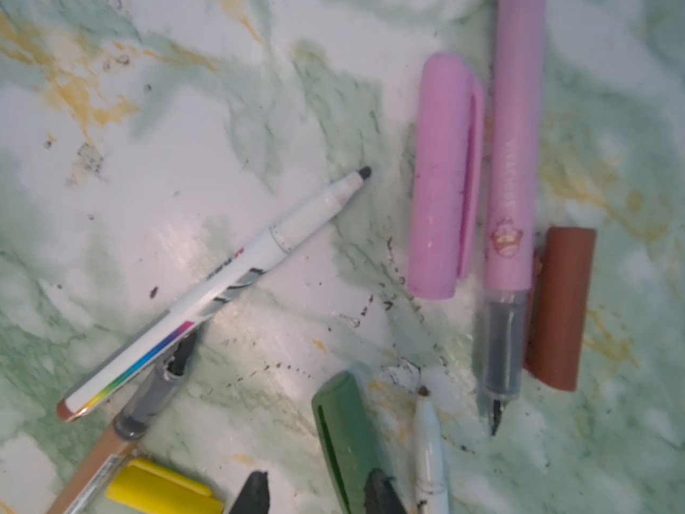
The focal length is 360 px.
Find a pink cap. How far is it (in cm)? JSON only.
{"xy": [451, 113], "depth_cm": 9.0}
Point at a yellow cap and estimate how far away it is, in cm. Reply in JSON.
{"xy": [147, 487], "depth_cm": 12.9}
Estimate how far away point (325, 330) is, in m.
0.117
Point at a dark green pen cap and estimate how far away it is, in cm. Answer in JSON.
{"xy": [347, 438], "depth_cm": 11.1}
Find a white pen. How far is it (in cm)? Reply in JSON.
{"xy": [269, 248], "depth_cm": 10.7}
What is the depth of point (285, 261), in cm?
11.4
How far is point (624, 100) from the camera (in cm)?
9.3
